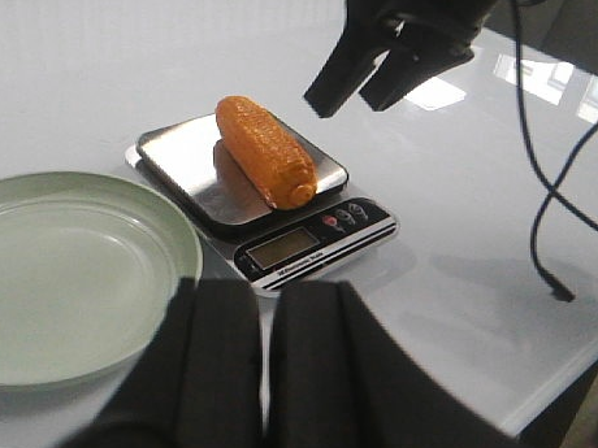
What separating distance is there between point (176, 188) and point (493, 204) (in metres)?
0.291

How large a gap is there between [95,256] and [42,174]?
0.279 ft

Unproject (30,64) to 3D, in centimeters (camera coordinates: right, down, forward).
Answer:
(-29.6, -17.6, 68.2)

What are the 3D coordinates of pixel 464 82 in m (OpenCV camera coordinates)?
(0.205, -0.175, 0.790)

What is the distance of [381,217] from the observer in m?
0.512

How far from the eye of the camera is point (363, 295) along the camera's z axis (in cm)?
47.7

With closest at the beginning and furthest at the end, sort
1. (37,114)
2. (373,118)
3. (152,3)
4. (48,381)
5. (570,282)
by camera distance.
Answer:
(48,381), (570,282), (37,114), (373,118), (152,3)

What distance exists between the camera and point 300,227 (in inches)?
19.10

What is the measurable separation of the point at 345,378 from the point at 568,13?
1108 millimetres

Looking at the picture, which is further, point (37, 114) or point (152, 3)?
point (152, 3)

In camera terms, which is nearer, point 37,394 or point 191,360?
point 191,360

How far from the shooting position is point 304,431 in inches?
3.11

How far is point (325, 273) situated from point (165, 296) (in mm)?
124

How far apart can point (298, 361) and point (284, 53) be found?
0.734 metres

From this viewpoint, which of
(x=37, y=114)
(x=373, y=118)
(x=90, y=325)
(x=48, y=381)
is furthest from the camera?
(x=373, y=118)

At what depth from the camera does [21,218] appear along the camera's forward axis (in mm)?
470

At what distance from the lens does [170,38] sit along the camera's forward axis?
782 mm

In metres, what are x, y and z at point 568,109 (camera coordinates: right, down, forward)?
(0.318, -0.136, 0.766)

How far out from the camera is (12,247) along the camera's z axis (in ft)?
1.473

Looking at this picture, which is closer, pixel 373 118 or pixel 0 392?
pixel 0 392

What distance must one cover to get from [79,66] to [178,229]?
0.330 meters

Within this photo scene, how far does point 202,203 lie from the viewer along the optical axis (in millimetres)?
469

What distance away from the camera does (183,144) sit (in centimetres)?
52.6
